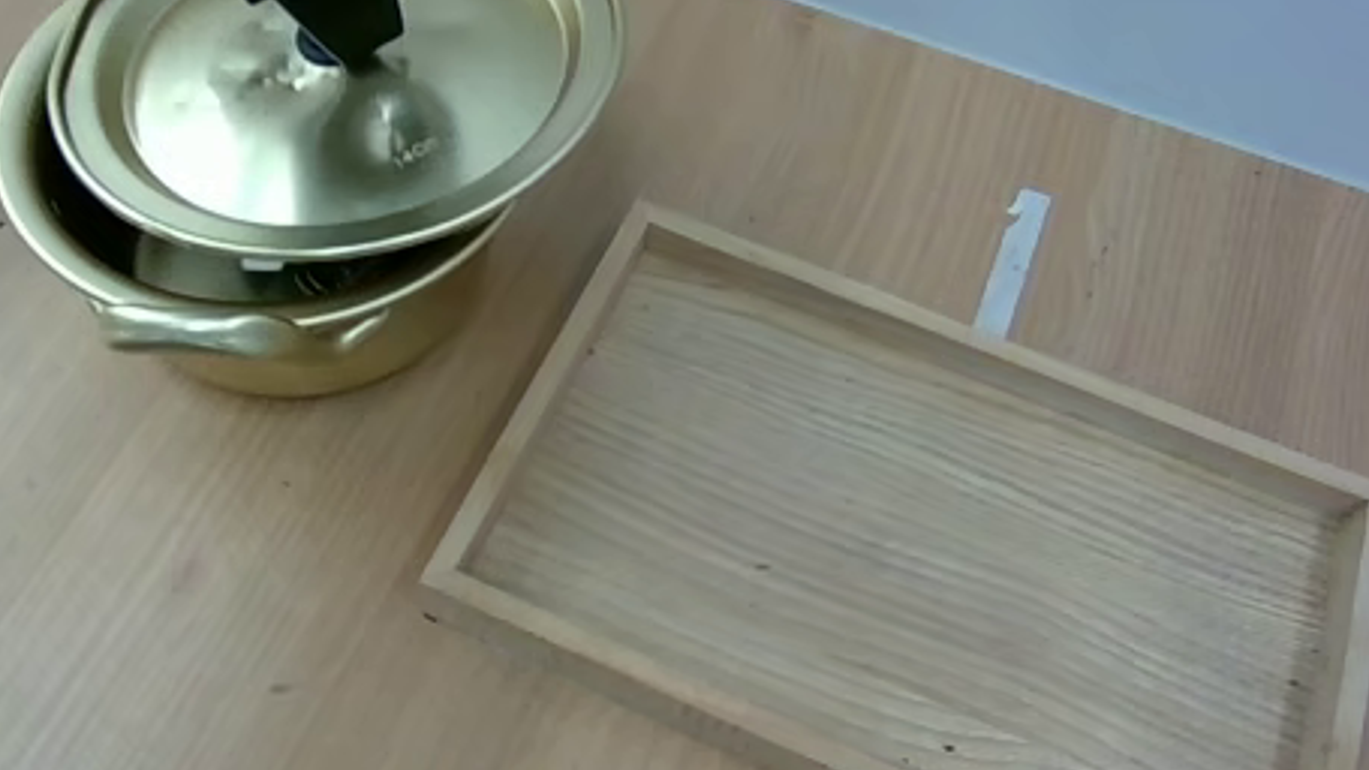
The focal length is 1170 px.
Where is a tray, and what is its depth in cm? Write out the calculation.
Position in the image: (919, 545)
Edges: (532, 376), (1356, 753)
Span in pixels = sqrt((1356 - 532)^2 + (753 - 376)^2) = 906 px
Actual span: about 26.0 cm
Depth = focal length * actual span / span in pixels = 1170 * 26.0 / 906 = 33.6 cm
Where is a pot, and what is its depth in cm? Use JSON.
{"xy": [212, 317], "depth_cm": 30.8}
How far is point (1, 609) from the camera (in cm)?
35.5
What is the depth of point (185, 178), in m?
0.33
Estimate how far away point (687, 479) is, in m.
0.37
